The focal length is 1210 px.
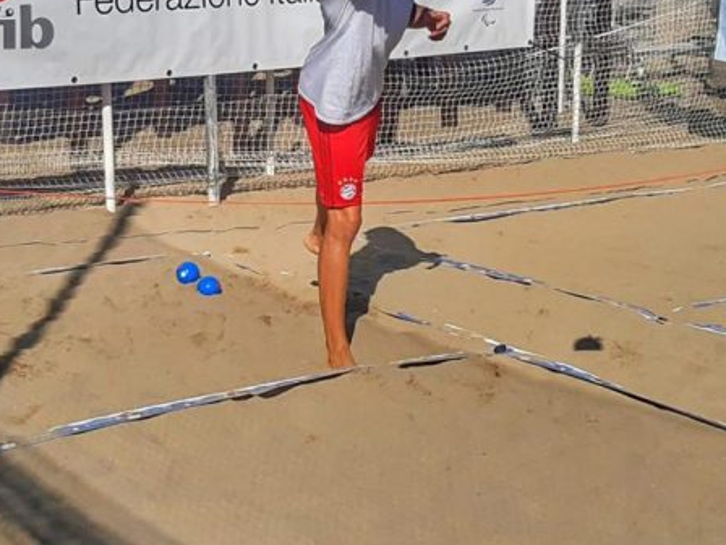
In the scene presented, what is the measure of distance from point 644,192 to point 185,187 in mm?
3216

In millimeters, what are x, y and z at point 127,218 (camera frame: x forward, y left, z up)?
(7589, 1489, 343)

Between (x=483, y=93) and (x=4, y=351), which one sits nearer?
(x=4, y=351)

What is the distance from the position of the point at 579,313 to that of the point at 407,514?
228 centimetres

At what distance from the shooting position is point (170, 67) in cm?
764

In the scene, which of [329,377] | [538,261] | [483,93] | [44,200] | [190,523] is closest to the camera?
[190,523]

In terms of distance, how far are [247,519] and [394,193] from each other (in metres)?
5.10

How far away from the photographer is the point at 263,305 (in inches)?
228

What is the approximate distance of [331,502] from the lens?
12.4 feet

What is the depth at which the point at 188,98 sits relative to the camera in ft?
29.3

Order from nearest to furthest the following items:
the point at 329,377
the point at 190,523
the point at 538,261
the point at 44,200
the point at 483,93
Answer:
1. the point at 190,523
2. the point at 329,377
3. the point at 538,261
4. the point at 44,200
5. the point at 483,93

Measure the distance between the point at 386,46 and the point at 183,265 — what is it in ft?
6.51

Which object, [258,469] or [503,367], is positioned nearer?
[258,469]

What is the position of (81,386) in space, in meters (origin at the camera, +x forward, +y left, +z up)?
(4.72, 1.09, -0.44)

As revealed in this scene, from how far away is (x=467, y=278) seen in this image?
6.32 m

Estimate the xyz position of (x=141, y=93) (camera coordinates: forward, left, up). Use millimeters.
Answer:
(8898, 1648, 1332)

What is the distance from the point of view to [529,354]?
5036 millimetres

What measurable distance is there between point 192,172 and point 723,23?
4.53m

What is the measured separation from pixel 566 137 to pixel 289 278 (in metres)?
4.49

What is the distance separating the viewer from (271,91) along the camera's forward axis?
8.51 meters

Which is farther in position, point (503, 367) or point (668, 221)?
point (668, 221)

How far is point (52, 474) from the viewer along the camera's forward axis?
3.87m

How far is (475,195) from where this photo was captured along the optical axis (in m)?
8.54
